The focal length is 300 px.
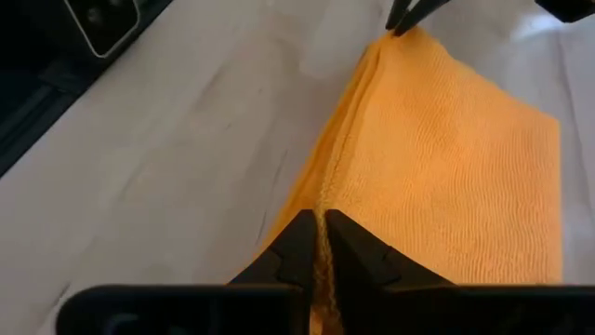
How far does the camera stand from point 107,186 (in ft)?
0.486

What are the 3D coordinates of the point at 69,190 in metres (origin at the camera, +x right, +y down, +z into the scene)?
(-0.109, 0.010, 0.144)

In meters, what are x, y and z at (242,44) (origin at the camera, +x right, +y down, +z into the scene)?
(-0.039, -0.088, 0.212)

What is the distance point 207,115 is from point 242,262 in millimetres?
88

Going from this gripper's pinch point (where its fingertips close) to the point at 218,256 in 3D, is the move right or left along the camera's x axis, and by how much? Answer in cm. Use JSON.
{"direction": "left", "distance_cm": 4.8}

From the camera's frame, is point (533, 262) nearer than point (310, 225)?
No

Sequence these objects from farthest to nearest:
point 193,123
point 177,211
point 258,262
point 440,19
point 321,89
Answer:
point 440,19
point 321,89
point 193,123
point 177,211
point 258,262

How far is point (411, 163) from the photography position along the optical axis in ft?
0.564

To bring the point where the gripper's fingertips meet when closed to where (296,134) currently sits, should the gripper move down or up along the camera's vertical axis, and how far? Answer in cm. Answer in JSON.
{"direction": "up", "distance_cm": 4.0}

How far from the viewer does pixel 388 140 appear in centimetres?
17.2

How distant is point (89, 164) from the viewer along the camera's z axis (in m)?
0.151

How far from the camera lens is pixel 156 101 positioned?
176 mm

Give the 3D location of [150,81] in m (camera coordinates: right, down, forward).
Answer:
(-0.089, -0.053, 0.182)

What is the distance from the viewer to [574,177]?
22.2cm

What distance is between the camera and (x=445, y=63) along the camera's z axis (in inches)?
8.45

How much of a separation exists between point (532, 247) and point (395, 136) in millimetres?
99

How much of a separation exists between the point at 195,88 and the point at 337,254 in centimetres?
14.3

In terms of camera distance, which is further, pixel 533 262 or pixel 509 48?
pixel 509 48

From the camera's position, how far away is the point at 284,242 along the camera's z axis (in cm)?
7.8

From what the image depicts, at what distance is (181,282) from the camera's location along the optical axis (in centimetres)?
13.6

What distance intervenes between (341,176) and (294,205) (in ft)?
0.093

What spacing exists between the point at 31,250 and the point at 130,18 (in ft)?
0.445

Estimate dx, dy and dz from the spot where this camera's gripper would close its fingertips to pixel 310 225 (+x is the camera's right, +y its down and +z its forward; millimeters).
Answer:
(-6, -2, -19)

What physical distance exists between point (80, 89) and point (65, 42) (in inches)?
0.98

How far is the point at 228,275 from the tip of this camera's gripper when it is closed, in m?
0.062

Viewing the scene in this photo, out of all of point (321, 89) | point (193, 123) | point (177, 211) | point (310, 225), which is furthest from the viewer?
point (321, 89)

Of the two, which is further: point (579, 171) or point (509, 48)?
point (509, 48)
